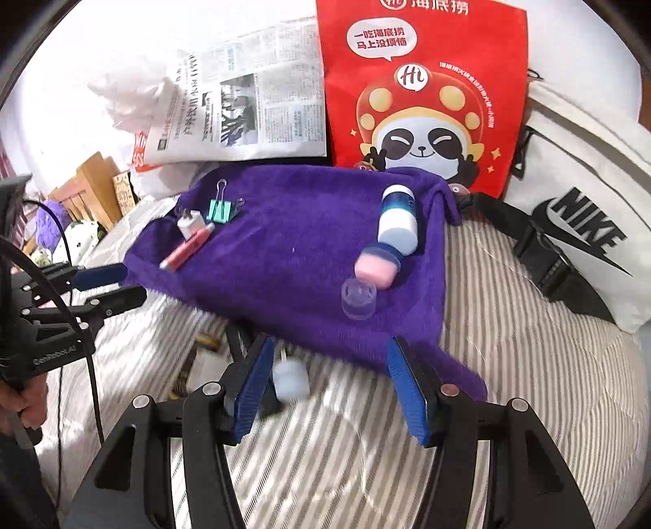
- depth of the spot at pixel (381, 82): 0.21 meters
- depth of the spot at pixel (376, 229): 0.25 meters
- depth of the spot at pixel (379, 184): 0.28 meters
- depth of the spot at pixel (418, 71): 0.18 meters
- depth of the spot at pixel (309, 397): 0.16 meters
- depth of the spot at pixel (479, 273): 0.21 meters
